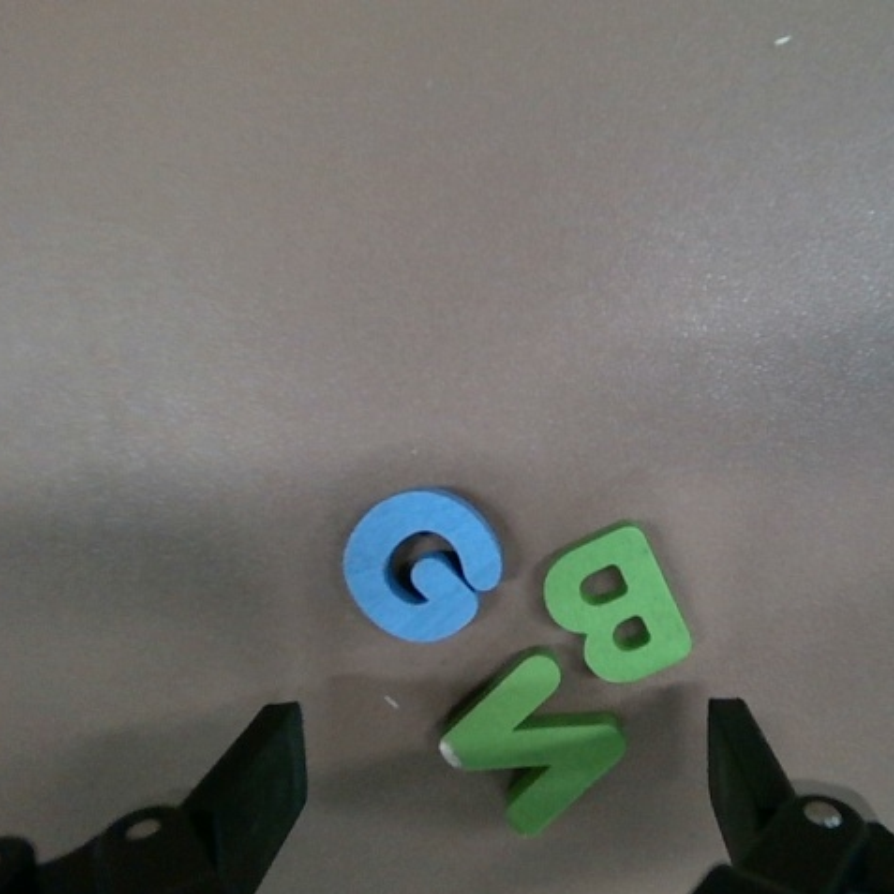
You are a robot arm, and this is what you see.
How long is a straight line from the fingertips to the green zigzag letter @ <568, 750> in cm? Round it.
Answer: 2 cm
